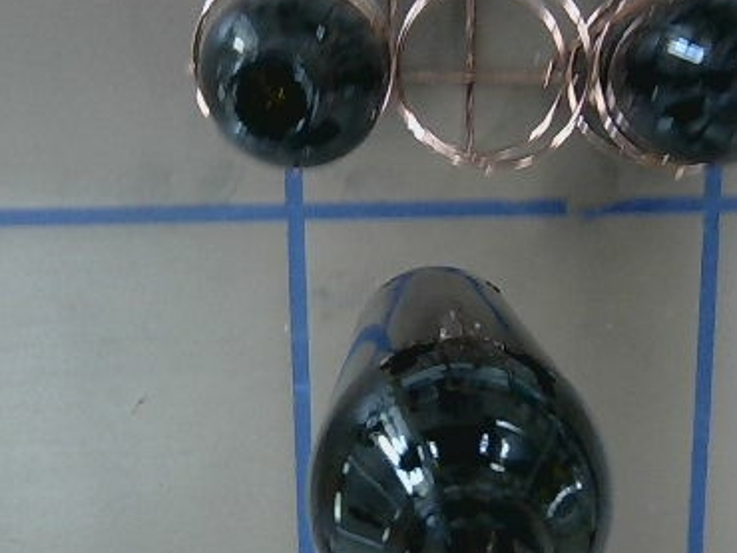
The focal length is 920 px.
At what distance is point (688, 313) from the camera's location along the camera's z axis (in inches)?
20.63

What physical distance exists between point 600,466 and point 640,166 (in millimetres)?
337

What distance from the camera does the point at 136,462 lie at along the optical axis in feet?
1.778

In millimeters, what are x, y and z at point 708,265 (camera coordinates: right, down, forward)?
(195, -6, 519)

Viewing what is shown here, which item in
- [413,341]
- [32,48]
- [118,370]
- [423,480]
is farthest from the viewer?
[118,370]

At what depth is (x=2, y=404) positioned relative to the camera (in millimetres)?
536

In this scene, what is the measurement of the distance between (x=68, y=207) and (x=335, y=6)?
239 mm

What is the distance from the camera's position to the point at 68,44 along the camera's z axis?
1.638 feet

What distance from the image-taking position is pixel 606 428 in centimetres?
53.7

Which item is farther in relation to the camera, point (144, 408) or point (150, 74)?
point (144, 408)

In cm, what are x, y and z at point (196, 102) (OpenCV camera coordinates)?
(-9.3, -9.4, 50.4)

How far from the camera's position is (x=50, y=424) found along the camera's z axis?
0.538 m

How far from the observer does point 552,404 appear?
0.657ft

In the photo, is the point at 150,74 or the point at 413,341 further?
the point at 150,74

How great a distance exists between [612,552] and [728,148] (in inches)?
11.77

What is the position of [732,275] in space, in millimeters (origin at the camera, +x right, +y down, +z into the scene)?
(210, -1, 520)

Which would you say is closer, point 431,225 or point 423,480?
point 423,480

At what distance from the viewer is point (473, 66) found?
49.7 cm

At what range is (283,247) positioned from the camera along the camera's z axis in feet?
1.701

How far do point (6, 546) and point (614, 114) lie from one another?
42.3cm

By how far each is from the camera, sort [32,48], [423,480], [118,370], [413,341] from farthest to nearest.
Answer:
[118,370] → [32,48] → [413,341] → [423,480]

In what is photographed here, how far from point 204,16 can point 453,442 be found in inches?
14.36

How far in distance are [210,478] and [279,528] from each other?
5.1 centimetres
